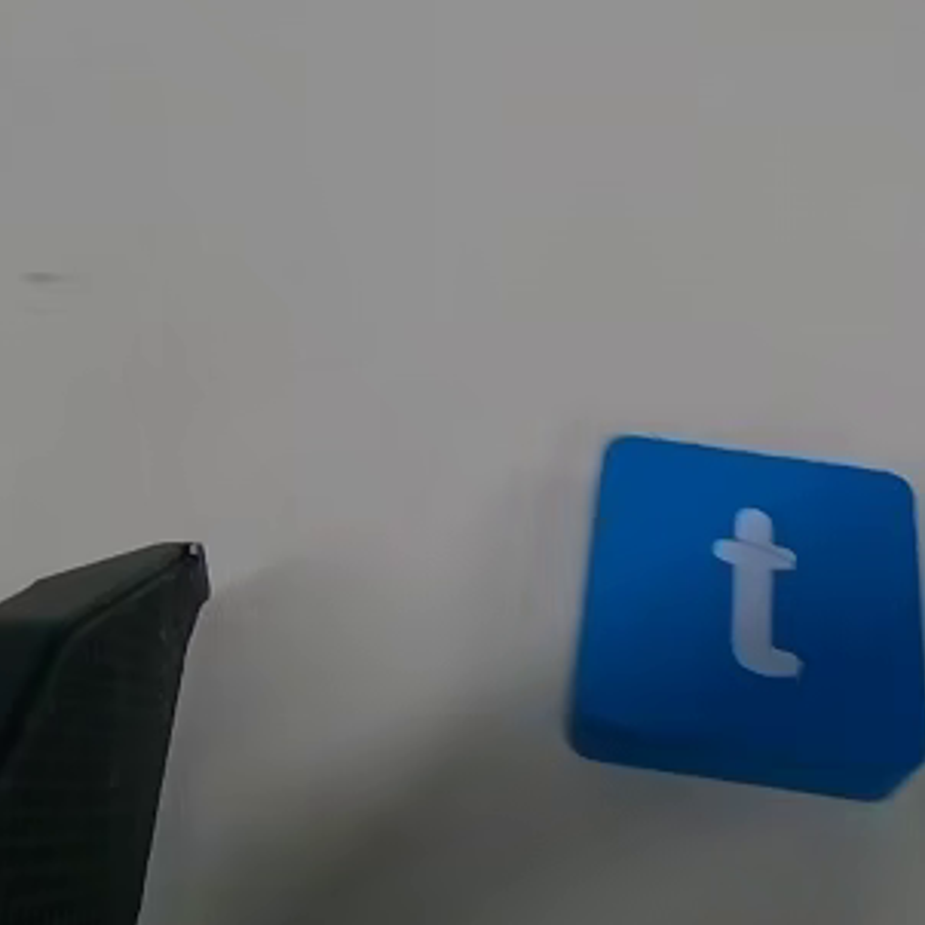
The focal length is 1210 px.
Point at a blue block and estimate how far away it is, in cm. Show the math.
Pixel: (751, 650)
Endpoints: (587, 595), (924, 642)
Size in the image = √((924 − 587)² + (642 − 595)²) = 340 px
Physical size ≈ 3.0 cm
Distance from the camera = focal length × physical size ÷ size in the image = 1210 × 3.0 ÷ 340 = 10.7 cm
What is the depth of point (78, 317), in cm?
13.4
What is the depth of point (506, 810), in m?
0.10
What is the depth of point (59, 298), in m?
0.14
